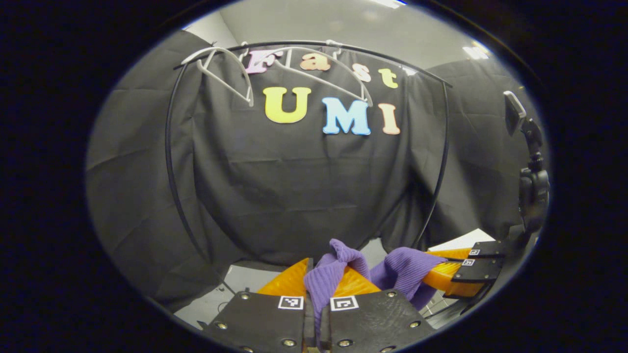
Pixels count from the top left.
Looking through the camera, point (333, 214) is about 1021 millimeters away.
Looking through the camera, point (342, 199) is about 1003 millimeters away.
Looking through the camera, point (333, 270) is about 99 millimeters away.
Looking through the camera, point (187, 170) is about 759 millimeters away.
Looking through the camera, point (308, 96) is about 877 millimeters away.
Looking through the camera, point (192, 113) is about 734 millimeters away.
